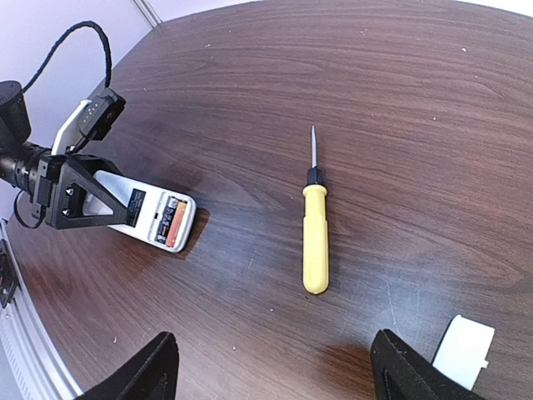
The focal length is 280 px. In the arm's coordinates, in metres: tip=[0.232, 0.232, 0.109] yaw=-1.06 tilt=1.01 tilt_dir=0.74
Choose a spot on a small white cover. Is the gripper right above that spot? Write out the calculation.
Small white cover: pixel (463, 350)
Where the gripper would land: (327, 350)
Gap right in the picture ~ 0.092 m
Gap up in the picture ~ -0.016 m
Picture right, in the arm's axes = (cos(yaw), sin(yaw)) = (cos(-1.06), sin(-1.06)) = (0.489, -0.872)
Picture up, in the arm's axes = (-sin(yaw), cos(yaw)) = (0.872, 0.489)
Move = gap right * picture right + gap up * picture up = 0.092 * (0.489, -0.872) + (-0.016) * (0.872, 0.489) = (0.031, -0.088) m
Target = tip + move = (0.232, 0.232) + (0.031, -0.088) = (0.263, 0.144) m
Distance to move = sqrt(0.031**2 + (-0.088)**2) = 0.093 m
Lined up (within 0.02 m)? 0.093 >= 0.02, so no
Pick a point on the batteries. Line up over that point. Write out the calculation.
Batteries: pixel (172, 222)
Where the gripper would land: (327, 350)
Gap right in the picture ~ -0.127 m
Gap up in the picture ~ 0.113 m
Picture right, in the arm's axes = (cos(yaw), sin(yaw)) = (cos(-1.06), sin(-1.06)) = (0.489, -0.872)
Picture up, in the arm's axes = (-sin(yaw), cos(yaw)) = (0.872, 0.489)
Move = gap right * picture right + gap up * picture up = -0.127 * (0.489, -0.872) + 0.113 * (0.872, 0.489) = (0.036, 0.166) m
Target = tip + move = (0.232, 0.232) + (0.036, 0.166) = (0.268, 0.398) m
Distance to move = sqrt(0.036**2 + 0.166**2) = 0.170 m
Lined up before the move (within 0.02 m)? 0.170 >= 0.02, so no
